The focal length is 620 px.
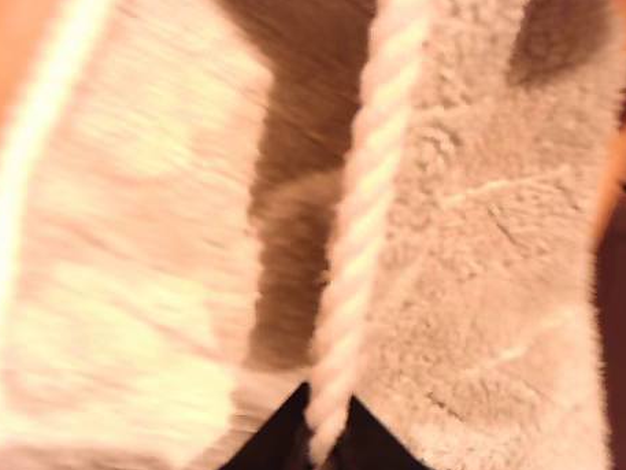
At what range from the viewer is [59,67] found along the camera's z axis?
0.167 m

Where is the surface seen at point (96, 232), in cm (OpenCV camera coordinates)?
(-5.8, -0.1, 16.6)

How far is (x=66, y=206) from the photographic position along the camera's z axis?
16.5 centimetres

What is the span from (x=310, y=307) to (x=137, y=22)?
0.091 m

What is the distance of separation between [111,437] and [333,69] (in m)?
0.120

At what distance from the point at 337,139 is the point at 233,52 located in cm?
3.7

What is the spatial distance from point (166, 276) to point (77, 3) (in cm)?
7.6

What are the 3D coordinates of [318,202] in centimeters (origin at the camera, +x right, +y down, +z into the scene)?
(0.2, -0.9, 17.8)

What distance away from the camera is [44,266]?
163 mm

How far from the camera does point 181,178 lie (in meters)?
0.172

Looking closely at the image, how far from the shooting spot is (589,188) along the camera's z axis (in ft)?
0.641

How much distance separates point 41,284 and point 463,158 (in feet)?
0.405

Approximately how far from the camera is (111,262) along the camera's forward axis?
0.546 ft

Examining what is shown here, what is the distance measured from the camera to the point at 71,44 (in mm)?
168

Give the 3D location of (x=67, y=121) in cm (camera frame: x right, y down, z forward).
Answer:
(-6.5, -3.0, 16.7)

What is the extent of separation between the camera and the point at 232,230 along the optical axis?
17.3cm

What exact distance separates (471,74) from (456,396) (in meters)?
0.096

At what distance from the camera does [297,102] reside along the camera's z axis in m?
0.178
